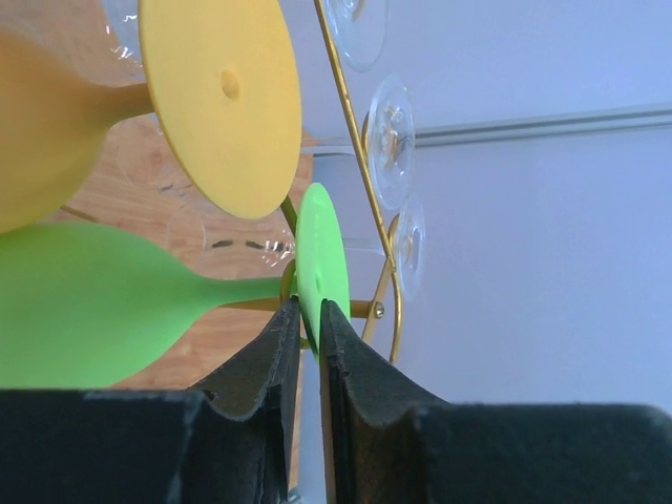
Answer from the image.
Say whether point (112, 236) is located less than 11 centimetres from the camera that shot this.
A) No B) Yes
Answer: A)
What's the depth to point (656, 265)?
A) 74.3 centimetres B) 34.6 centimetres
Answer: A)
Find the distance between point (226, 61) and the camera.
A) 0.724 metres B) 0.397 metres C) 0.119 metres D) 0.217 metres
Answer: C)
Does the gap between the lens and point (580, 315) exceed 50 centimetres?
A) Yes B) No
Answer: A)
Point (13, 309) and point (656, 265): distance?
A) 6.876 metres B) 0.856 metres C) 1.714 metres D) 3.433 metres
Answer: B)
